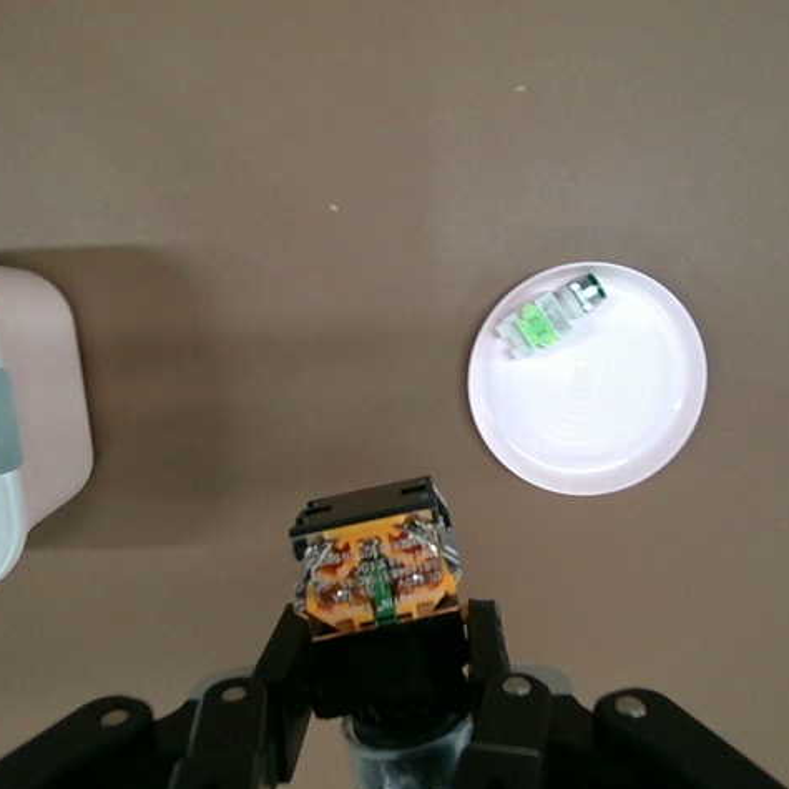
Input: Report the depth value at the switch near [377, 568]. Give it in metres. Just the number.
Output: 0.149
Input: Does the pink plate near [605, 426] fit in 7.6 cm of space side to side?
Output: nope
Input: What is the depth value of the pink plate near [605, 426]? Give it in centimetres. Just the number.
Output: 52.1
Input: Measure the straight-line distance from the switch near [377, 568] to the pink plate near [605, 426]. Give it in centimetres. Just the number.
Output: 40.2
